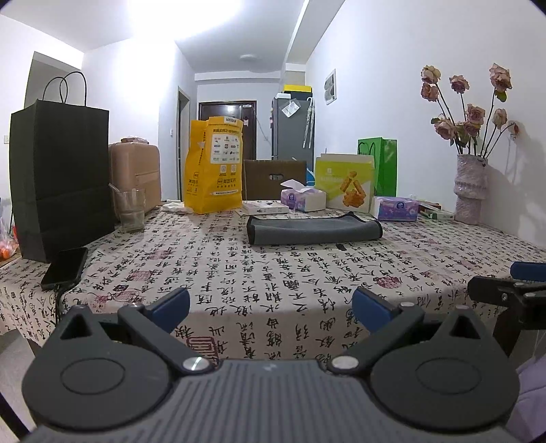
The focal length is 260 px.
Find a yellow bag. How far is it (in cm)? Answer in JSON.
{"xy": [213, 180], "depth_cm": 75.5}
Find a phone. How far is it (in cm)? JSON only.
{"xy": [65, 270], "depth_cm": 31.5}
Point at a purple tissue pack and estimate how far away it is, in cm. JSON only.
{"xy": [385, 208], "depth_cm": 69.1}
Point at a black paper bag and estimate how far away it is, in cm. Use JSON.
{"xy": [61, 196], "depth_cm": 38.2}
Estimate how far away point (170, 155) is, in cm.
323.7
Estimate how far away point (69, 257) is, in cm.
36.3
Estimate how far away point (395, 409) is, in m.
0.039
